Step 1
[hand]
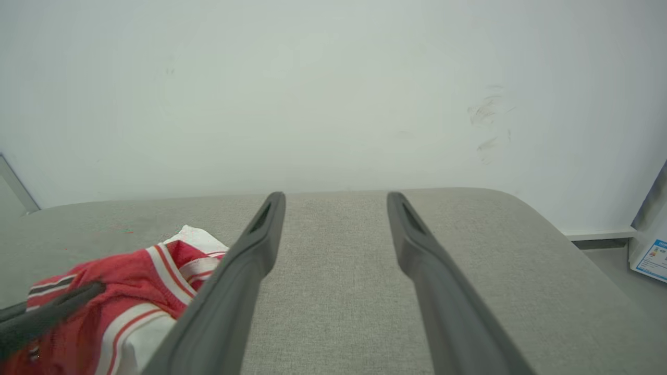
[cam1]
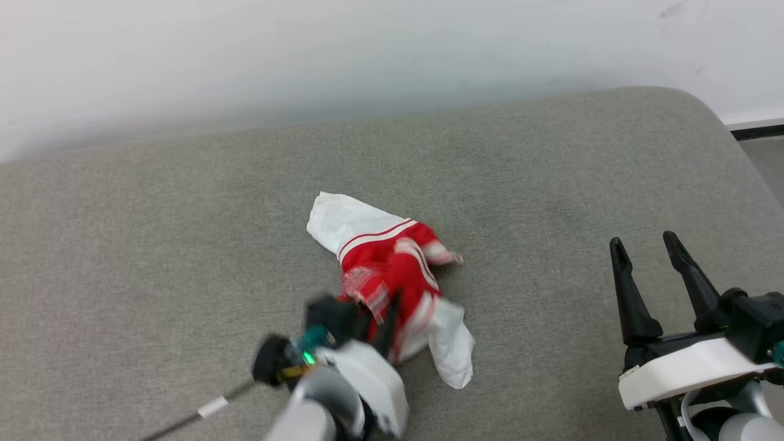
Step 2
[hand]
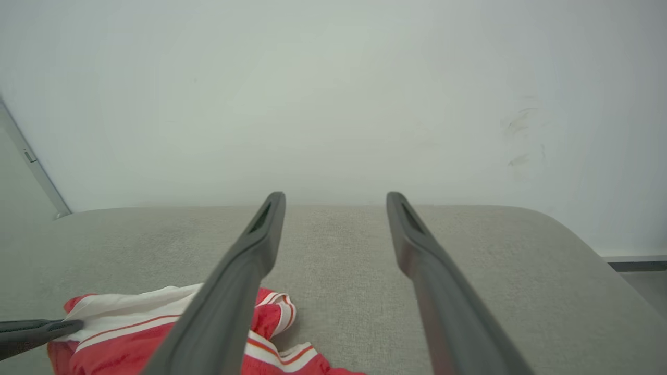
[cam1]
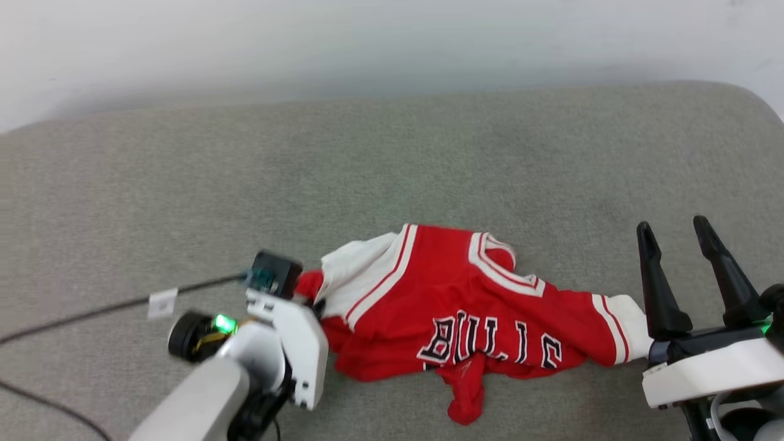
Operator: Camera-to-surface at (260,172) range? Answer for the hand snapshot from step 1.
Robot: About 70.6 centimeters from the camera.
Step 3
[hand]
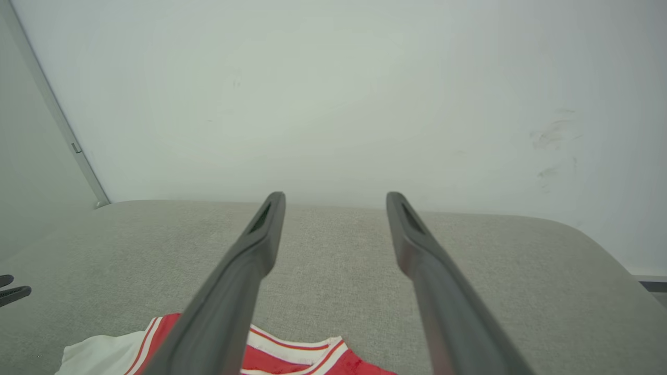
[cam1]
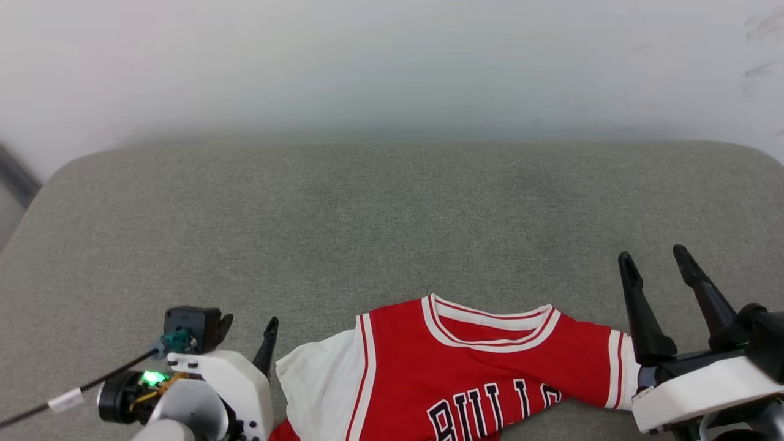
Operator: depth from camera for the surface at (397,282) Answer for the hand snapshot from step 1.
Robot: Roughly 30.2 centimeters from the viewpoint.
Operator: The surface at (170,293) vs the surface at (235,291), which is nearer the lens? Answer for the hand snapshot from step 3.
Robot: The surface at (235,291) is closer to the camera.
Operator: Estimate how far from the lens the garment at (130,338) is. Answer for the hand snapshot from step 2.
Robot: Its depth is about 24.0 centimeters.
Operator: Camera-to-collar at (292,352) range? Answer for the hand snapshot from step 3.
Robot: Approximately 26.9 centimeters.
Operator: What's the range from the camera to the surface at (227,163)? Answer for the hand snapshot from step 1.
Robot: That's 69.9 centimeters.
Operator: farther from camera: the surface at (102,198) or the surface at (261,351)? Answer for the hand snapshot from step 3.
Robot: I'd go with the surface at (102,198).
